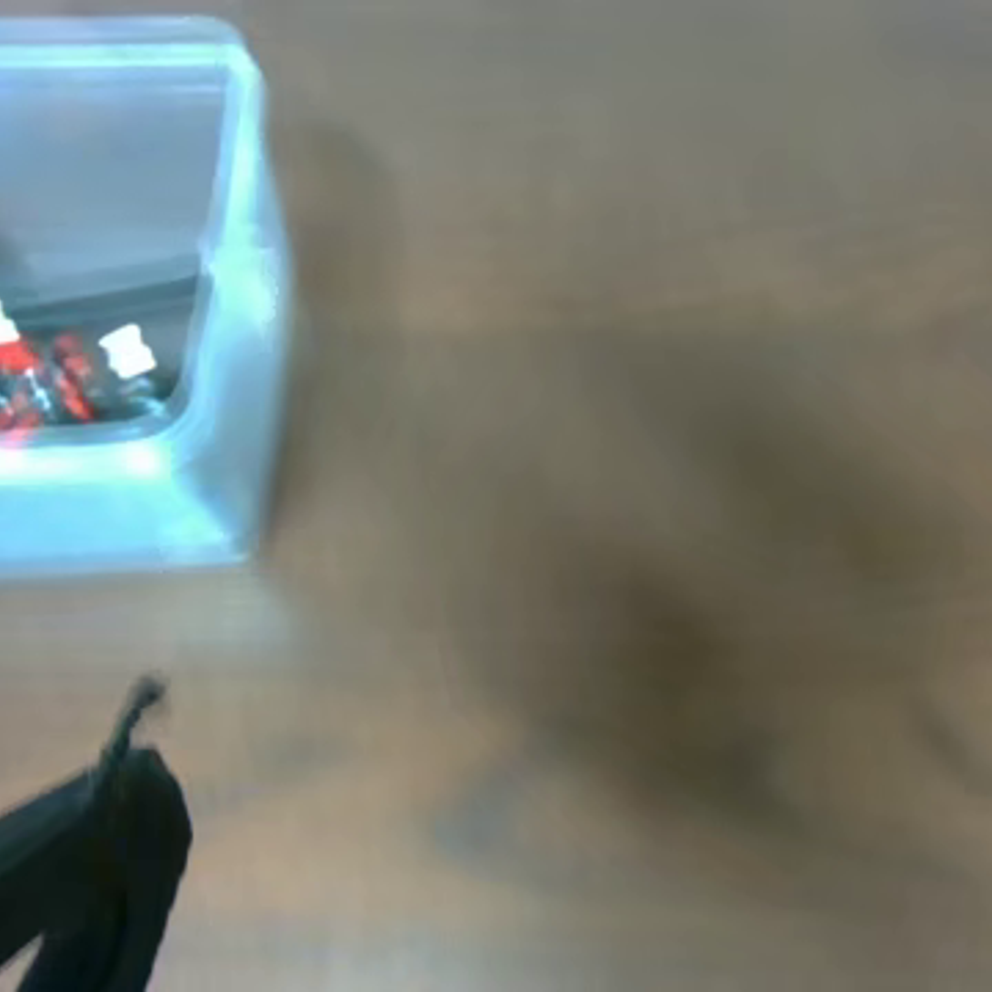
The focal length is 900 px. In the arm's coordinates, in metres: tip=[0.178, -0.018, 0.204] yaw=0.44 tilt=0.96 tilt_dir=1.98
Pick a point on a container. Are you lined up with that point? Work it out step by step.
Container: pixel (56, 136)
Spot straight below the gripper: (580, 950)
Gap right in the picture ≈ -0.217 m
Gap up in the picture ≈ 0.286 m
Picture right, in the arm's axes = (cos(yaw), sin(yaw)) = (cos(0.44), sin(0.44)) = (0.905, 0.426)
Picture up, in the arm's axes = (-sin(yaw), cos(yaw)) = (-0.426, 0.905)
Move = gap right * picture right + gap up * picture up = -0.217 * (0.905, 0.426) + 0.286 * (-0.426, 0.905) = (-0.318, 0.166) m
Target = tip + move = (0.178, -0.018) + (-0.318, 0.166) = (-0.140, 0.148) m
Length of the move = sqrt((-0.318)^2 + 0.166^2) = 0.359 m
Lined up (within 0.02 m)? 0.359 >= 0.02, so no
